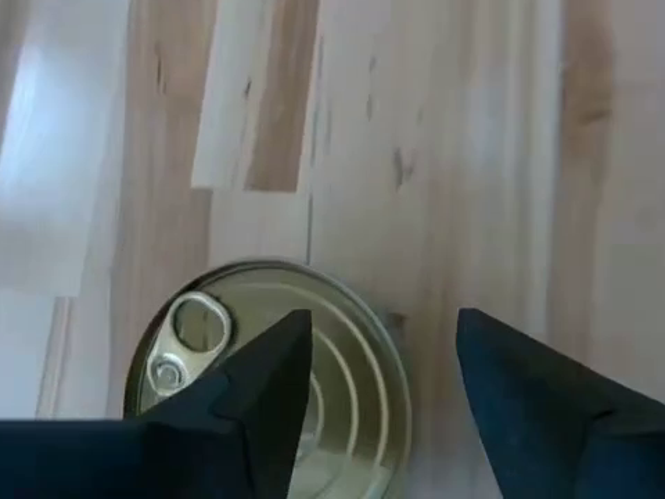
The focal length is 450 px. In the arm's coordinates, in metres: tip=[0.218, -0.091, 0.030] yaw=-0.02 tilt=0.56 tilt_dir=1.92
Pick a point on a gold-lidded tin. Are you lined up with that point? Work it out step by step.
Gold-lidded tin: at (344, 372)
Spot straight below the gripper: (407, 331)
Offset right in the image ≈ -0.017 m
Offset up in the image ≈ -0.012 m
Image right, in the arm's axes = (cos(yaw), sin(yaw)) = (cos(-0.02), sin(-0.02)) = (1.000, -0.020)
Image up, in the arm's axes = (-sin(yaw), cos(yaw)) = (0.020, 1.000)
Move = offset right × image right + offset up × image up = -0.017 × (1.000, -0.020) + (-0.012) × (0.020, 1.000) = (-0.017, -0.012) m
Target = tip + move = (0.218, -0.091) + (-0.017, -0.012) = (0.201, -0.103) m
Length of the move = √((-0.017)² + (-0.012)²) = 0.021 m
Lined up (within 0.02 m)? 0.021 ≥ 0.02, so no
